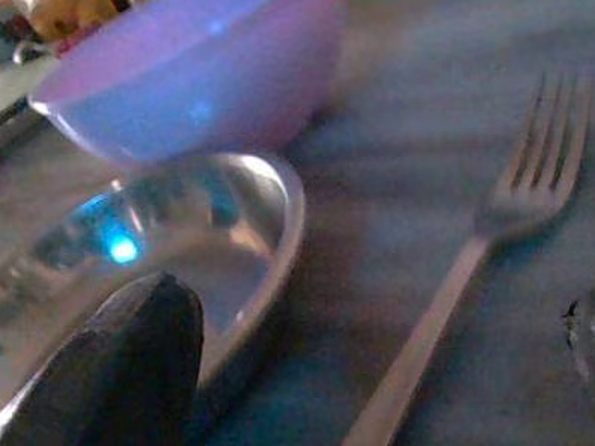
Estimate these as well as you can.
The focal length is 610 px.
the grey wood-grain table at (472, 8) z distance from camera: 0.35 m
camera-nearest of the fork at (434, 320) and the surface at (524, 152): The fork at (434, 320)
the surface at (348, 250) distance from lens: 0.22 m
